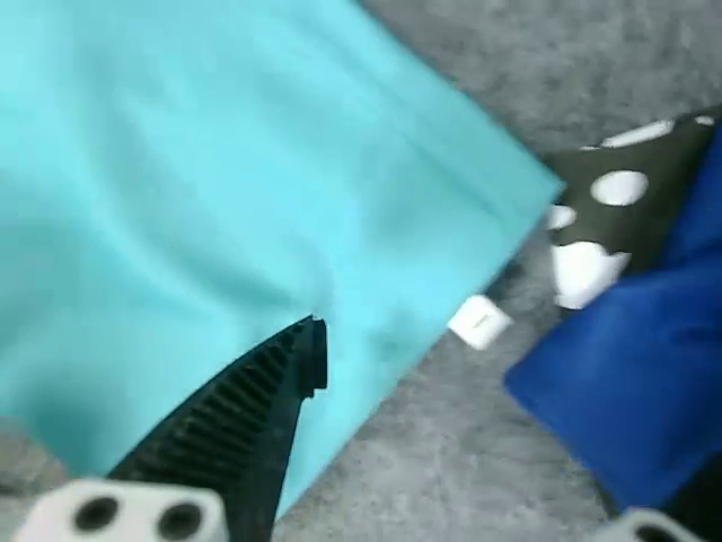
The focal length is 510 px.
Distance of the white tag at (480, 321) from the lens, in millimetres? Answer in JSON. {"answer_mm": 170}
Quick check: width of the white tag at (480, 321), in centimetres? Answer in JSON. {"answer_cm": 1.6}
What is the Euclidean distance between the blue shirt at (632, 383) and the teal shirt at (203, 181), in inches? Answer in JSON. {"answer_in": 5.3}
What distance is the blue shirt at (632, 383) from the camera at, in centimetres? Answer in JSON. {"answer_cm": 13.0}
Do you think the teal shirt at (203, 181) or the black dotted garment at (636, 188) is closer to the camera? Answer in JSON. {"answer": "black dotted garment"}
